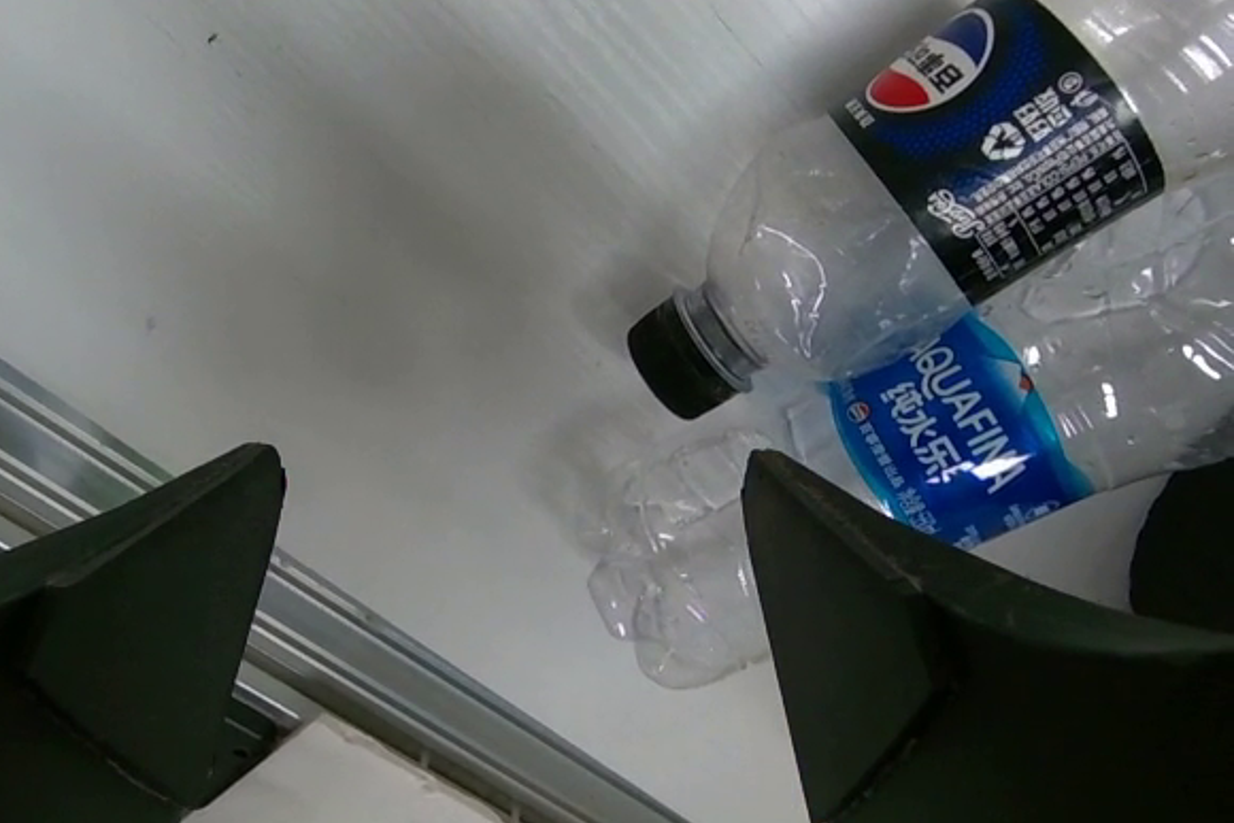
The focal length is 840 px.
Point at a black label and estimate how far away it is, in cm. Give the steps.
Pixel: (994, 130)
Endpoints: (925, 38), (1077, 238)
Apparent size = √((1077 − 925)² + (238 − 38)²) = 251 px
Physical size ≈ 5.1 cm
Distance = focal length × physical size / apparent size = 840 × 5.1 / 251 = 17.1 cm
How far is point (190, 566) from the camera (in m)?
0.113
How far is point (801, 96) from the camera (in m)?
0.208
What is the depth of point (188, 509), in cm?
11.2
